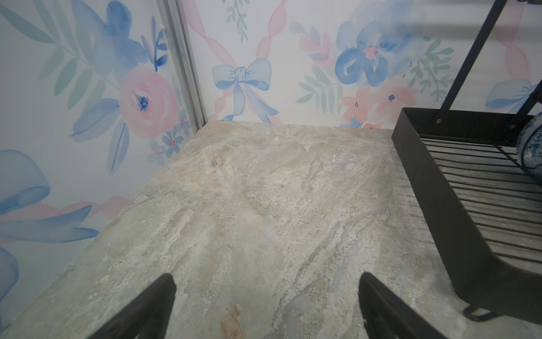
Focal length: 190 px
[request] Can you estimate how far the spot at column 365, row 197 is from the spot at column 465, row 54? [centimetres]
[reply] 33.1 centimetres
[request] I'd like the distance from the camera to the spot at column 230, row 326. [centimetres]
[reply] 16.2 centimetres
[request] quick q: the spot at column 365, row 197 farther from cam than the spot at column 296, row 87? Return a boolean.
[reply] False
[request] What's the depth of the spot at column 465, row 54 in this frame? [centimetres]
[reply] 34.4 centimetres
